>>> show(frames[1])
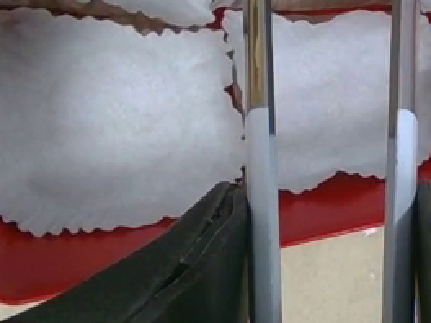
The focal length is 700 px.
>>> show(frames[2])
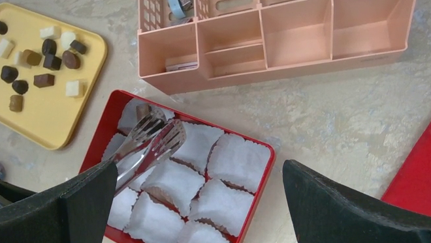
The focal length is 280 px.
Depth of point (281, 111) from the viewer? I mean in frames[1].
approximately 25.9 cm
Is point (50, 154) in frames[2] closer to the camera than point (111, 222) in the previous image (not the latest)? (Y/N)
N
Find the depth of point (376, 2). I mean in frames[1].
approximately 24.5 cm
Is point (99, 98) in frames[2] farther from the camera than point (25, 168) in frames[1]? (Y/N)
Y
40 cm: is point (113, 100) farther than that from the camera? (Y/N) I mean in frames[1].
N
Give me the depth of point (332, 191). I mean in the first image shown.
approximately 25.9 cm
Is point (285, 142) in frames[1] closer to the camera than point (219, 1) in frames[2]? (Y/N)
Y
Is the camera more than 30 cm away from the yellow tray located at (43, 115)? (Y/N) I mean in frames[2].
Y
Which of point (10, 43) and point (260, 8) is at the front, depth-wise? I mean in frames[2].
point (260, 8)
